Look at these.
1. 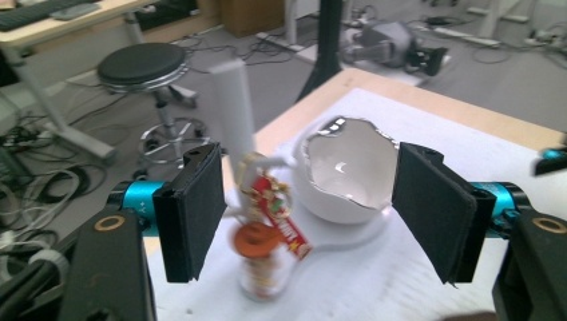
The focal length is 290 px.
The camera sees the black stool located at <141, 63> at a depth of 100.6 centimeters.
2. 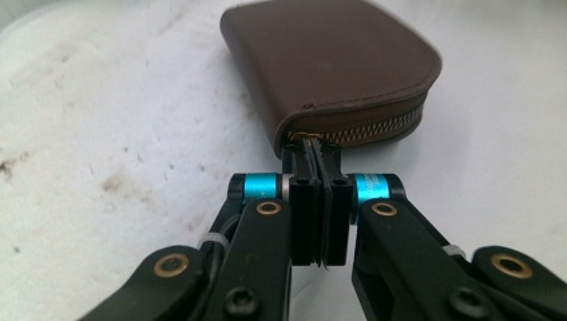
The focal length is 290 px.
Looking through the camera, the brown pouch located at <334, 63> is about 11.7 centimeters away.
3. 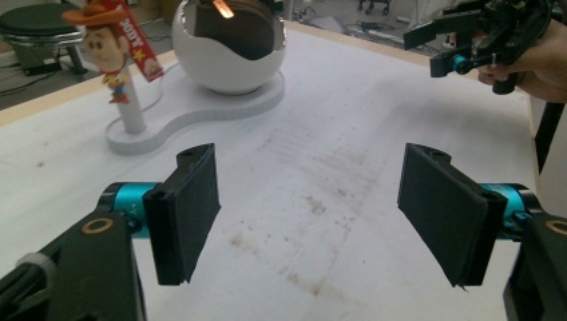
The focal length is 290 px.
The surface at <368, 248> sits 22.7 centimeters from the camera.
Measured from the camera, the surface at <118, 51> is 22.3 centimeters away.
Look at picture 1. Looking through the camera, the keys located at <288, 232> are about 24.0 centimeters away.
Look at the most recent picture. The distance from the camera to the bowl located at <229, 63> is 31.1 centimeters.
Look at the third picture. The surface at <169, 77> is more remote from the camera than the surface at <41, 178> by 13.2 centimeters.
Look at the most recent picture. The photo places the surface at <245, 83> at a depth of 33.6 centimeters.
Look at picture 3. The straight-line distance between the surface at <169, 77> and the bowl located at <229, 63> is 12.3 centimeters.
